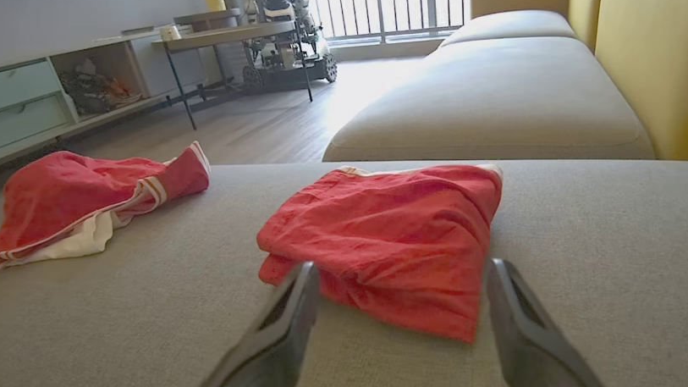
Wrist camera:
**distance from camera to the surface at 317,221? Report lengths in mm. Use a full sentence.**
Seen from the camera, the surface at 317,221 lies at a depth of 297 mm.

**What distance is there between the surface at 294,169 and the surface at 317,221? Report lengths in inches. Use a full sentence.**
The distance separating the surface at 294,169 and the surface at 317,221 is roughly 9.5 in.

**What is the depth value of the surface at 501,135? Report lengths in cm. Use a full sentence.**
Looking through the camera, the surface at 501,135 is about 65.0 cm away.

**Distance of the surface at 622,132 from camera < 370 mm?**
no

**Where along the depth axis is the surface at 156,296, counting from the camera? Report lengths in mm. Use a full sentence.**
The z-distance from the camera to the surface at 156,296 is 335 mm.

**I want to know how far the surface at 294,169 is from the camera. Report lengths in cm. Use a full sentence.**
The estimated depth of the surface at 294,169 from the camera is 52.9 cm.

